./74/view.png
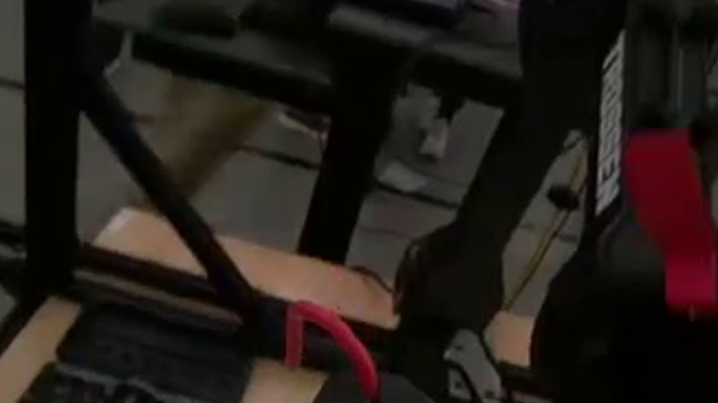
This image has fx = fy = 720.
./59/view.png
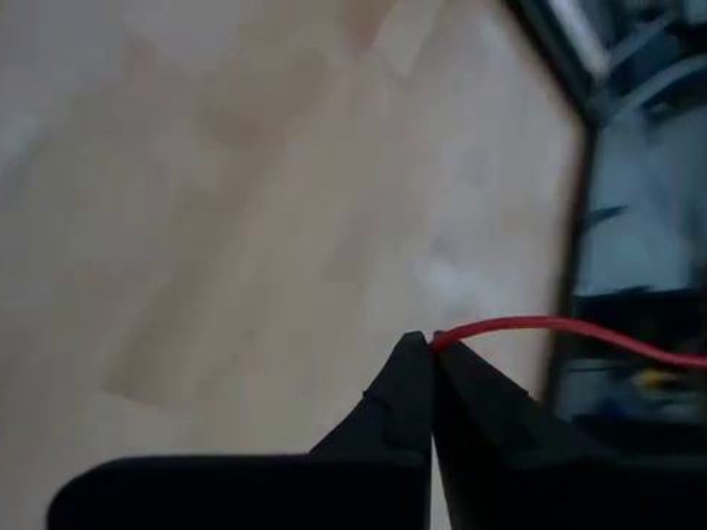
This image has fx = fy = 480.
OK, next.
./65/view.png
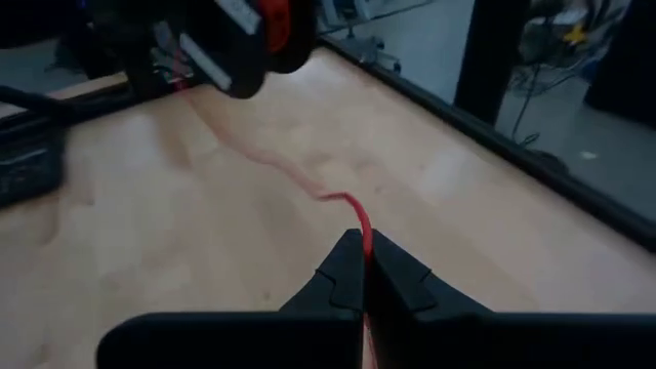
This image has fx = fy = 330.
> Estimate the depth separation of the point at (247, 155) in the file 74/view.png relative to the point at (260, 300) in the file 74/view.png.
My estimate is 220.7 centimetres.
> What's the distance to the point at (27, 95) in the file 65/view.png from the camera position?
Estimated at 53.2 centimetres.
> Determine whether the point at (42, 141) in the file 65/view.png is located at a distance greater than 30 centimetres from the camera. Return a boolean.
True
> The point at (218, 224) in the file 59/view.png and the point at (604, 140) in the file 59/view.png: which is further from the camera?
The farther one is the point at (604, 140) in the file 59/view.png.
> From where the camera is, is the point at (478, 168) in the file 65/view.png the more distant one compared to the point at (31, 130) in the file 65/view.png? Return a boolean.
False
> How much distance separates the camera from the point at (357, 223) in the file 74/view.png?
106.5 centimetres from the camera.
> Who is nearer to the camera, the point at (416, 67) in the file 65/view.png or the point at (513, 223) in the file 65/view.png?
It looks like the point at (513, 223) in the file 65/view.png is nearer.
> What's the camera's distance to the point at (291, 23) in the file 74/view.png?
Looks like 107.2 centimetres.
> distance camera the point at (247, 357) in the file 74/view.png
Estimated at 64.8 centimetres.
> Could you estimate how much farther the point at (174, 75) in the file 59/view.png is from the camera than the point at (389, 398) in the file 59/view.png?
That's about 21.2 centimetres.
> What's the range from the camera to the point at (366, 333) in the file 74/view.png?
The camera is 71.2 centimetres from the point at (366, 333) in the file 74/view.png.
